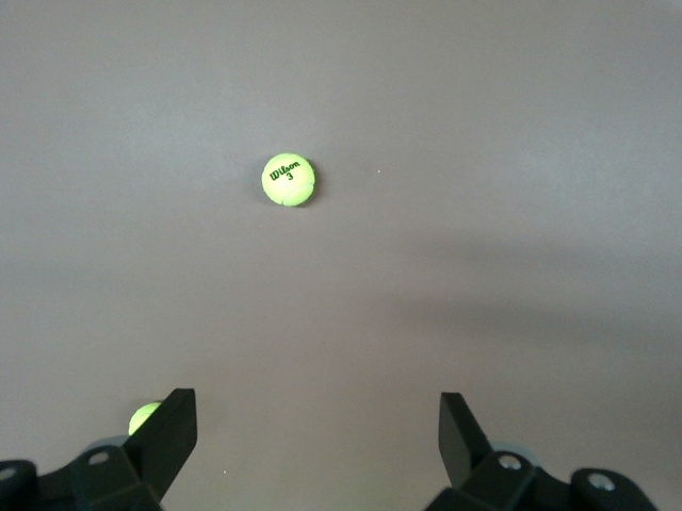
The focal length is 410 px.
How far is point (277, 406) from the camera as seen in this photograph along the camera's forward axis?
0.642 meters

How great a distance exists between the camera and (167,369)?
0.637 metres

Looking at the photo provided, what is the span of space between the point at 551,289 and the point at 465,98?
0.980 feet

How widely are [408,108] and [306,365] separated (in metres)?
0.402

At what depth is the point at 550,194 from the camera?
57.6 cm

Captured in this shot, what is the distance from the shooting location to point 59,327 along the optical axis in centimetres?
63.0

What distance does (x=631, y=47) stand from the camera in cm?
54.1

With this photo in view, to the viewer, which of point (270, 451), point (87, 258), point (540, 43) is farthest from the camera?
point (270, 451)

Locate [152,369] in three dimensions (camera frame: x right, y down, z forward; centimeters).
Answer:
(-29.7, 17.1, 63.8)

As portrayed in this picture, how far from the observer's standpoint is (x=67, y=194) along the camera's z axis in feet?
1.949

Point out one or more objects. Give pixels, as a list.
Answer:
- tennis ball [142,416]

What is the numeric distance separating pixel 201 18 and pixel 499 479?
2.067ft

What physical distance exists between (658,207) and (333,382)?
0.531m

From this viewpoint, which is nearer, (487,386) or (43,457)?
(487,386)

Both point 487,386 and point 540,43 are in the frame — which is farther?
point 487,386

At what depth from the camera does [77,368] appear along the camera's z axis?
64.1 centimetres

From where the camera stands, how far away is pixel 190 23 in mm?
551

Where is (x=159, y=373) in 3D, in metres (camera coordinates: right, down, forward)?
(-0.287, 0.176, 0.638)
